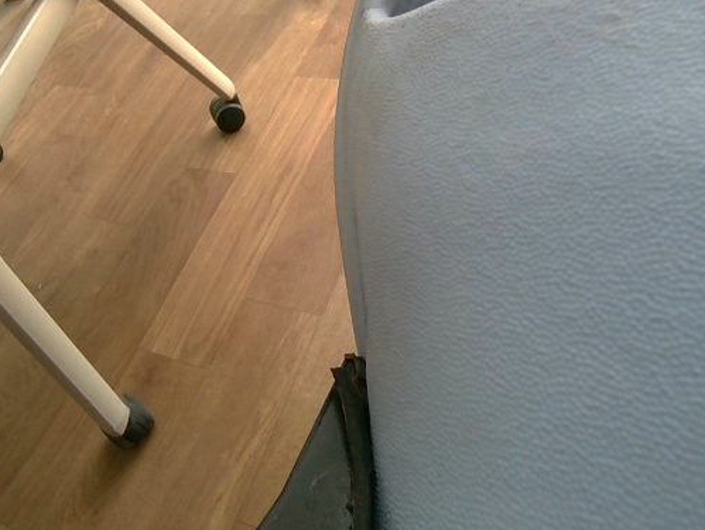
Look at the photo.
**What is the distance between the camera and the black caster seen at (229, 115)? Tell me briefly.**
Approximately 0.922 meters.

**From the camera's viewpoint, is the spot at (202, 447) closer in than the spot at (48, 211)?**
Yes.

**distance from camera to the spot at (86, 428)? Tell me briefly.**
About 0.676 meters.

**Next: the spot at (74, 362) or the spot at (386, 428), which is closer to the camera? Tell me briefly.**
Going with the spot at (386, 428).

